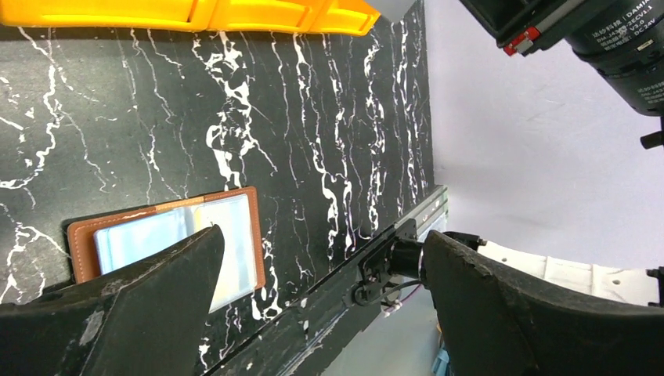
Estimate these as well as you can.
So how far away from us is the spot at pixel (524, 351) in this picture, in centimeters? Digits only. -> 7.1
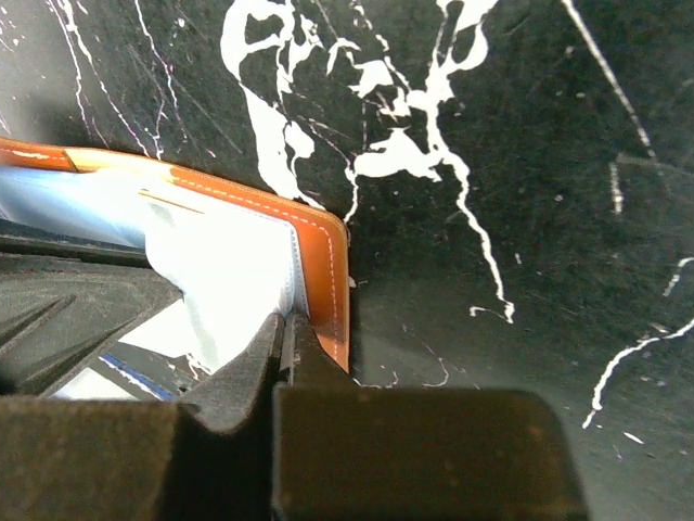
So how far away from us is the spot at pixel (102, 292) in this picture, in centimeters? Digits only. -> 15.2
